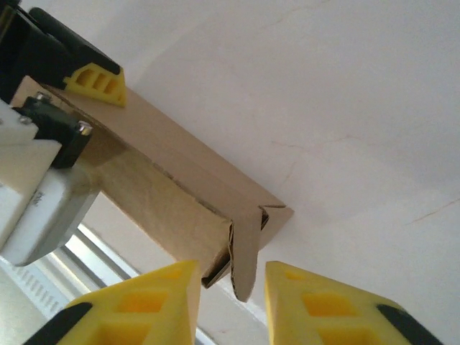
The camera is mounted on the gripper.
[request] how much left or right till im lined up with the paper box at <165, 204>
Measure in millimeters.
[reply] 38 left
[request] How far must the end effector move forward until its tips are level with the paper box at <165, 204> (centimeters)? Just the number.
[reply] 6.8
